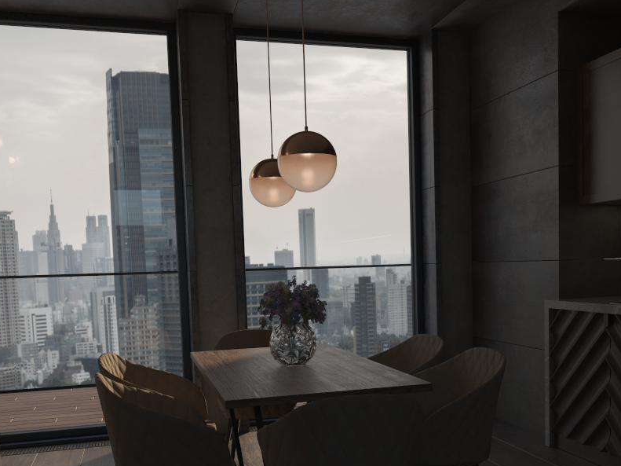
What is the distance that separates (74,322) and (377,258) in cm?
237

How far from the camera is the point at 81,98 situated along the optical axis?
5.17m

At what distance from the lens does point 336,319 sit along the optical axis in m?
5.54

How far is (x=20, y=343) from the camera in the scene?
4.96 meters

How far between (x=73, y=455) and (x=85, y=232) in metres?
1.58

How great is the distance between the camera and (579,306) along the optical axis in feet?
13.2

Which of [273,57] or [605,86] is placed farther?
[273,57]

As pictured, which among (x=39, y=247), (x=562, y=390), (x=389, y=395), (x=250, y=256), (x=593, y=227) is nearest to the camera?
(x=389, y=395)

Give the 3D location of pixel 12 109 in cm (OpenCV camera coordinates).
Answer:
(-206, -84, 505)

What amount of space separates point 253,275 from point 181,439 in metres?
3.00

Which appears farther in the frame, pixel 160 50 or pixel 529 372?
pixel 160 50

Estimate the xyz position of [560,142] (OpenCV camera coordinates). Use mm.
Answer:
(1596, -571, 4455)

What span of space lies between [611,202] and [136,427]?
323 centimetres

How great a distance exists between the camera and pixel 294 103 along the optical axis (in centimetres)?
555

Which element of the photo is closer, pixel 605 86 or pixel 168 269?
pixel 605 86

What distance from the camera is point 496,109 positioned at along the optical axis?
5.22 meters

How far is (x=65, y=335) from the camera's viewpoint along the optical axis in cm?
504

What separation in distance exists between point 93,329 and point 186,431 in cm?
290

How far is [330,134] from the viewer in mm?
5610

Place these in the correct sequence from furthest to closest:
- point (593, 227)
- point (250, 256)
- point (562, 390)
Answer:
point (250, 256)
point (593, 227)
point (562, 390)

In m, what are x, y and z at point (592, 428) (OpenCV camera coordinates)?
(1.66, 1.15, 3.92)

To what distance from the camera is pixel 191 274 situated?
16.4ft

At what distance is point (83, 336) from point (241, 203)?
1.52 metres
